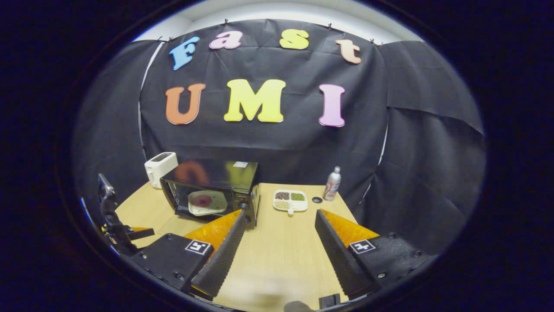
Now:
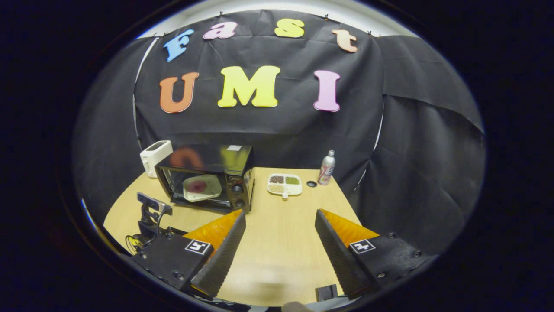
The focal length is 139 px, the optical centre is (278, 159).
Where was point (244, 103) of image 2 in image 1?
[250, 118]
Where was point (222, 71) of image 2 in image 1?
[228, 83]
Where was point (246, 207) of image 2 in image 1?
[251, 222]
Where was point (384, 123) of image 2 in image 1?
[389, 136]
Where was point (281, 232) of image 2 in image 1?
[286, 248]
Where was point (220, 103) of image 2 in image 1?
[226, 117]
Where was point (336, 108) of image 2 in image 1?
[342, 123]
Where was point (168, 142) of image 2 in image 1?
[173, 154]
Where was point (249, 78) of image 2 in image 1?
[255, 92]
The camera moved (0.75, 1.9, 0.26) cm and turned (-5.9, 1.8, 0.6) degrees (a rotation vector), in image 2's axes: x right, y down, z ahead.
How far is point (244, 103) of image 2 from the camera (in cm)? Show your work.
Match in image 1: (250, 118)
Lens distortion: too large to triangulate
Depth by eye: about 70.9 cm
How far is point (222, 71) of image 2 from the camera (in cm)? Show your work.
Match in image 1: (228, 83)
Lens distortion: too large to triangulate
Depth by eye: about 60.0 cm
